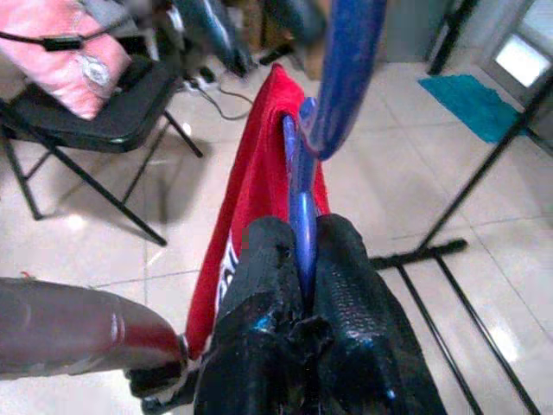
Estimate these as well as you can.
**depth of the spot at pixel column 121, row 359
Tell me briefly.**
The spot at pixel column 121, row 359 sits 418 millimeters from the camera.

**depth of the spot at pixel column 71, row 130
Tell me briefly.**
The spot at pixel column 71, row 130 sits 747 millimeters from the camera.

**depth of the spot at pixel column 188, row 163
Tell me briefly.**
The spot at pixel column 188, row 163 sits 1238 millimeters from the camera.

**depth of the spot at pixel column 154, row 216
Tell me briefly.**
The spot at pixel column 154, row 216 sits 1081 millimeters from the camera.

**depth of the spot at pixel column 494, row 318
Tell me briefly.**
The spot at pixel column 494, row 318 sits 929 millimeters from the camera.

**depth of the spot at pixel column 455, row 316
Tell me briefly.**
The spot at pixel column 455, row 316 sits 927 millimeters from the camera.

